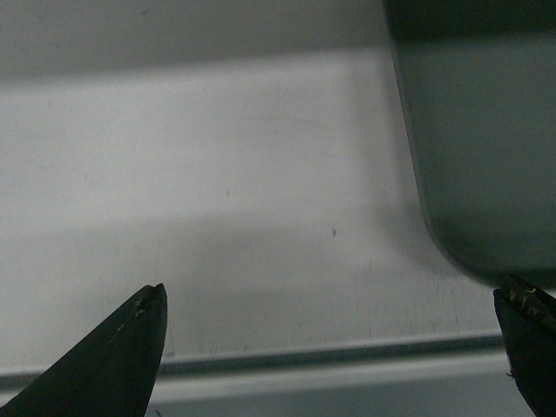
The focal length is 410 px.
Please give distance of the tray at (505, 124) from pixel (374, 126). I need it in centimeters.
Around 5.3 cm, point to point.

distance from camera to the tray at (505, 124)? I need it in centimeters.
I'd say 16.3 cm.

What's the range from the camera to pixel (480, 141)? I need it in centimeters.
Estimated at 16.1 cm.

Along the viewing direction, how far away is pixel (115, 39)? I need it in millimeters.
196 mm, roughly.

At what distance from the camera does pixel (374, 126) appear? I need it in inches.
About 6.7 in from the camera.

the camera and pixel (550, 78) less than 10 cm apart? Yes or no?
No

